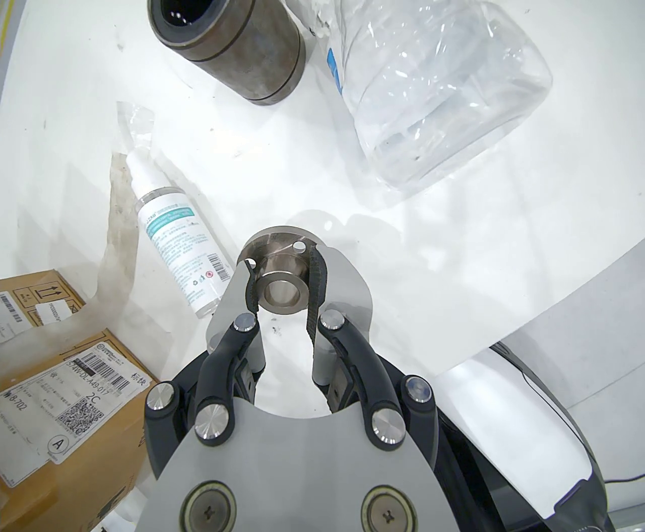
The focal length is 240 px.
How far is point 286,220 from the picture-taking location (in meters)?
0.458

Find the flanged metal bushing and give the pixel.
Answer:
(281, 295)
